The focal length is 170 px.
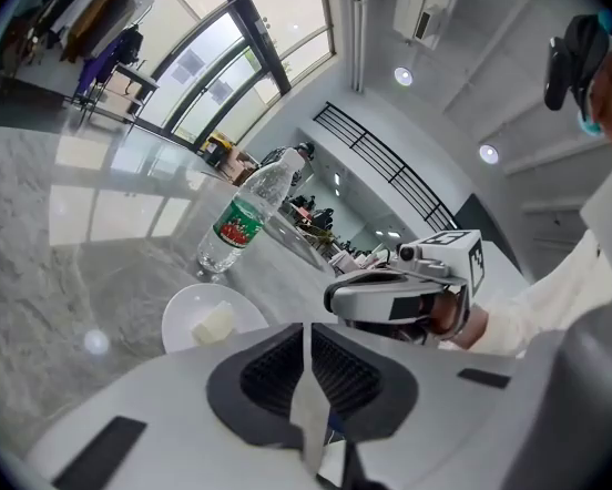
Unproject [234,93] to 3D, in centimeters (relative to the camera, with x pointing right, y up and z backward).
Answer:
(-141.9, 300.3, -248.2)

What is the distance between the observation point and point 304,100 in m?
3.45

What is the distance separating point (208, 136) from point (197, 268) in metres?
3.89

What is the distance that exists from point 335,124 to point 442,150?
3100 millimetres

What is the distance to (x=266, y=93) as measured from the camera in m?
2.95

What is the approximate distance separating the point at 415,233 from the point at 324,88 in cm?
454.3

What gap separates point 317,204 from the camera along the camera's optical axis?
541.1 cm

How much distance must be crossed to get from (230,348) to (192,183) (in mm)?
526

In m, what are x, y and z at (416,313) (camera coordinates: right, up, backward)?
(0.095, -0.060, -0.126)

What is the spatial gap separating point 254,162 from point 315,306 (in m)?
3.85

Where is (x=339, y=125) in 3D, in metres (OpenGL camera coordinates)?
(0.959, 3.348, -4.069)

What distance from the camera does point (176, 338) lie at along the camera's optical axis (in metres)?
0.14

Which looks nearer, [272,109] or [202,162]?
[202,162]

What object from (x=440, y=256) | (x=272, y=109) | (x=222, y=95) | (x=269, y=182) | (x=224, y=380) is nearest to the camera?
(x=224, y=380)

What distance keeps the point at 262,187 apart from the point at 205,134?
384.0 cm

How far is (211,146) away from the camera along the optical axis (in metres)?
2.85

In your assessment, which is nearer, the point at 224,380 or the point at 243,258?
the point at 224,380

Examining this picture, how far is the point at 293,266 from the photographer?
21.43 inches

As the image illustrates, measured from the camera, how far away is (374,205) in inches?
177.12

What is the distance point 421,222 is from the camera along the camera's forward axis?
3878mm

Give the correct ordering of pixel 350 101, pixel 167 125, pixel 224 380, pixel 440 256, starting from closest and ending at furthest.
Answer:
pixel 224 380, pixel 440 256, pixel 167 125, pixel 350 101

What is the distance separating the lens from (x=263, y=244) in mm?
499

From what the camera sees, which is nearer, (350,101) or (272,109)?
(272,109)
